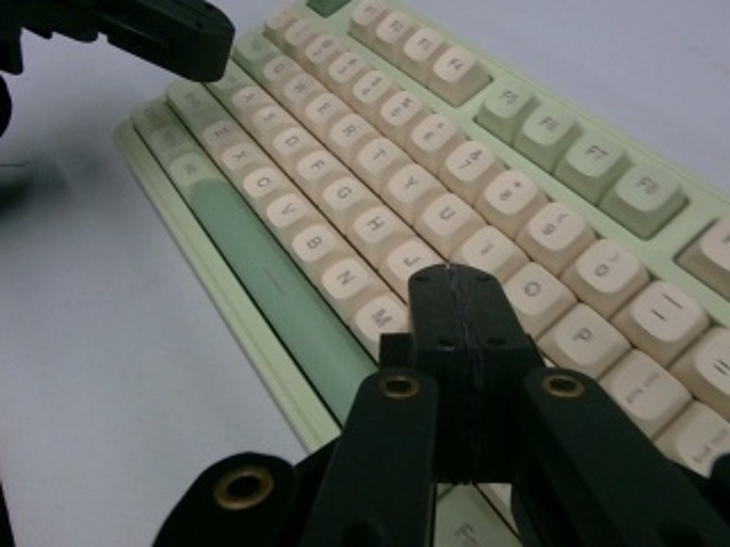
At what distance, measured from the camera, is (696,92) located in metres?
0.199

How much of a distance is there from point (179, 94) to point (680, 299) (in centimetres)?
21.7

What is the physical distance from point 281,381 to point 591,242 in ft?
0.332

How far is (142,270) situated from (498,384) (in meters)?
0.188

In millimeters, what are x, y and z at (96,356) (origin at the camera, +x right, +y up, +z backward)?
(-104, -33, -203)

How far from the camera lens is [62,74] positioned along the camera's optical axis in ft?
1.057

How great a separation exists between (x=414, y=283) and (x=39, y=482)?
15.9cm

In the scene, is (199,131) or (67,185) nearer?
(199,131)

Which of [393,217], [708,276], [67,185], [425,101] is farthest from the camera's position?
[67,185]

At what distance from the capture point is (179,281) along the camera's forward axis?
21.3 centimetres

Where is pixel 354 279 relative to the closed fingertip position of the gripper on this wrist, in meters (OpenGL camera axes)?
(-0.021, 0.005, -0.046)

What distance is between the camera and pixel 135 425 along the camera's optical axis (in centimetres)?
18.3

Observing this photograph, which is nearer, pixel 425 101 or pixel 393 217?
pixel 393 217

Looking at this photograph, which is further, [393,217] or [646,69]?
[646,69]

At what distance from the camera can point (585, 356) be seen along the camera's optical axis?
12.5cm

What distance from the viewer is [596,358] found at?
12.4cm

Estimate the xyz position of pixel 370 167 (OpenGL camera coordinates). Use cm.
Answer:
(0.2, 3.8, -17.8)

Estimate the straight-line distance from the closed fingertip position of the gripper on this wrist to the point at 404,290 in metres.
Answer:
0.041

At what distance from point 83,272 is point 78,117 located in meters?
0.116

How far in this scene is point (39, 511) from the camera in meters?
0.175

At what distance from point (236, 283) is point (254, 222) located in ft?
0.079

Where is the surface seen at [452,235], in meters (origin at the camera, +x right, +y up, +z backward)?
(0.028, 0.012, -0.155)

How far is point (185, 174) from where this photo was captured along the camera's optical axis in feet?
0.670

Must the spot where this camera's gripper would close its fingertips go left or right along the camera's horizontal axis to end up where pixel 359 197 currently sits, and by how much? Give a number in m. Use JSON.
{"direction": "left", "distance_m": 0.020}

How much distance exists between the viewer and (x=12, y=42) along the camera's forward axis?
7.15 inches

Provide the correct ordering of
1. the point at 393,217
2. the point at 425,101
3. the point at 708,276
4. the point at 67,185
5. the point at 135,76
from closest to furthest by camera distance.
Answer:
the point at 708,276 < the point at 393,217 < the point at 425,101 < the point at 67,185 < the point at 135,76

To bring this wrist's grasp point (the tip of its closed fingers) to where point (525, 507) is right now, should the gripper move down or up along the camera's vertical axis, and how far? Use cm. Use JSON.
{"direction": "down", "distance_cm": 2.6}
